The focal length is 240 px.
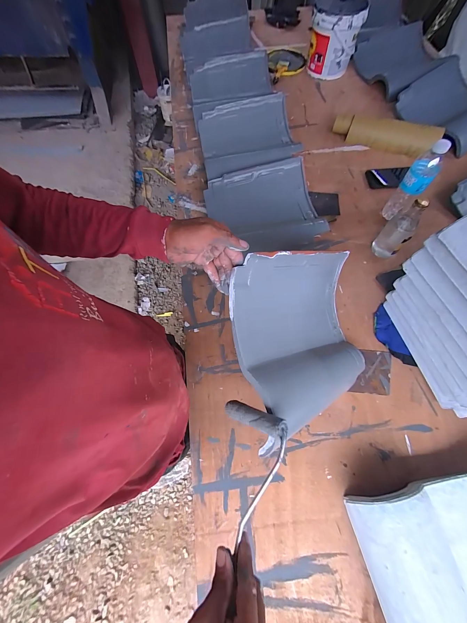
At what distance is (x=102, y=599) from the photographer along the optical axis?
0.984m

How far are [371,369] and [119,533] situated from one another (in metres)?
1.302

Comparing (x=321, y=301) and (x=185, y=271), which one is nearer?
(x=321, y=301)

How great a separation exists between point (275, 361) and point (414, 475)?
14.70 inches

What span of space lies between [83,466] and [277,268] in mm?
366

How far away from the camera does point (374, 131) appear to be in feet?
2.683

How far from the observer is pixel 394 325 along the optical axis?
0.585m

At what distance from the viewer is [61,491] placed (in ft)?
0.737

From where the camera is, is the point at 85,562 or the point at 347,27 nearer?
the point at 347,27

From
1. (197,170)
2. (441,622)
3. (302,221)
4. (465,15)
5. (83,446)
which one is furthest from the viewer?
(465,15)

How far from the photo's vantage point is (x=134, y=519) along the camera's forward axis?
3.555ft

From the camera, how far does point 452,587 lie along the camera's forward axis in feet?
1.127

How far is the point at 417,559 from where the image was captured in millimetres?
355

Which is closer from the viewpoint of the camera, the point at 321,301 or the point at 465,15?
the point at 321,301

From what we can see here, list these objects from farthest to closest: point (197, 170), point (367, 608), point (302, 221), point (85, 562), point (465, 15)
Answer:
point (465, 15) > point (85, 562) > point (197, 170) > point (302, 221) > point (367, 608)

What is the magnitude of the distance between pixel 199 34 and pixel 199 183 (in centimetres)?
80.6

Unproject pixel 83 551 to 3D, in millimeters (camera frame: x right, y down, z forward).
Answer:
(-661, 1059, 1048)

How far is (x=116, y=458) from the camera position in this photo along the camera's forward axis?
30.4 centimetres

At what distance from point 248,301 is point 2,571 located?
0.716 m

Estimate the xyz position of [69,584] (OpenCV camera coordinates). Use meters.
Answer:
(-0.702, 1.166, 1.016)

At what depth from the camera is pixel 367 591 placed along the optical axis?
0.405m

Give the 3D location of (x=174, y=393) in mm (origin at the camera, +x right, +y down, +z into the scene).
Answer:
(-96, 132, 384)

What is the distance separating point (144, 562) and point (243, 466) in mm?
1028
